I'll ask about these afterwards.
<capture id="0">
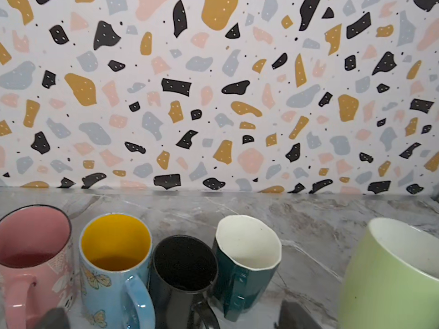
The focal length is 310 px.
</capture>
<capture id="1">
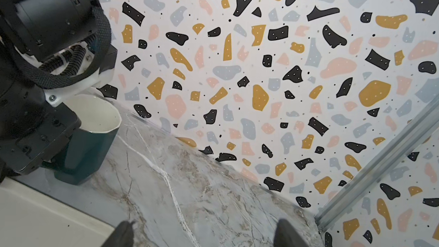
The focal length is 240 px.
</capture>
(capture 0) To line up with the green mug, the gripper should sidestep right.
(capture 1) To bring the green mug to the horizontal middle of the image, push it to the right.
